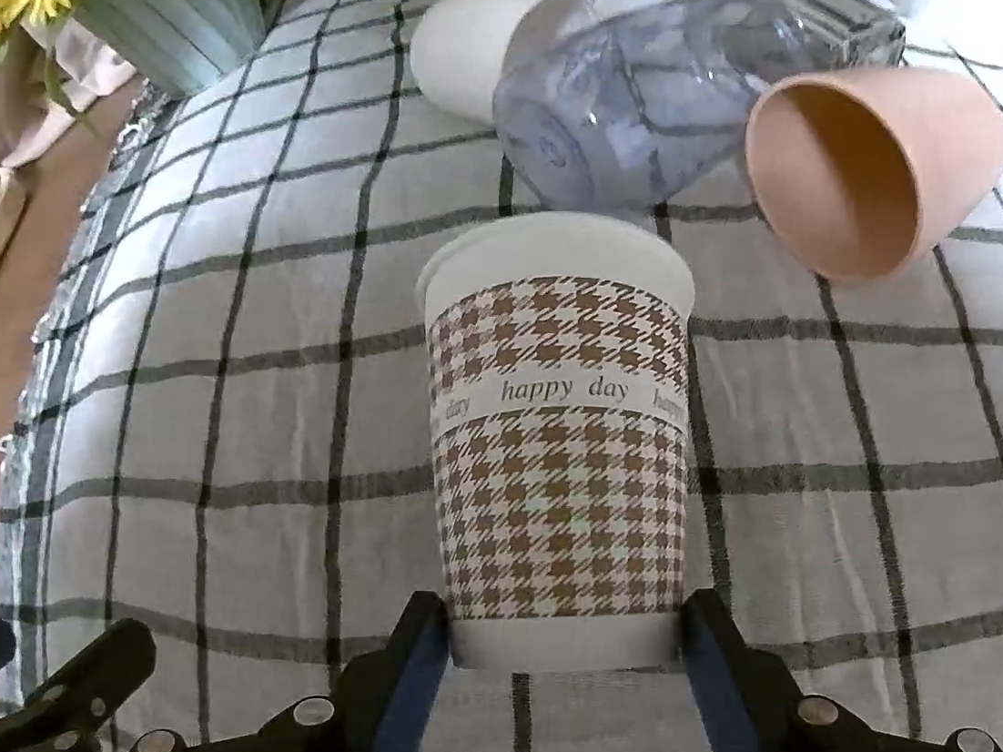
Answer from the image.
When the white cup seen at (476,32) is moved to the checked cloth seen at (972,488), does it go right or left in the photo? right
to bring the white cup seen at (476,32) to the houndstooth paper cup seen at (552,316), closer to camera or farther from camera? closer
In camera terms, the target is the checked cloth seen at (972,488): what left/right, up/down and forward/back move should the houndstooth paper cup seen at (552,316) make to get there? right by 0.139 meters / down by 0.036 meters / forward by 0.050 meters
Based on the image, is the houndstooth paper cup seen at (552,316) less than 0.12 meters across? yep
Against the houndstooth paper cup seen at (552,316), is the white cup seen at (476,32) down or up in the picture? up
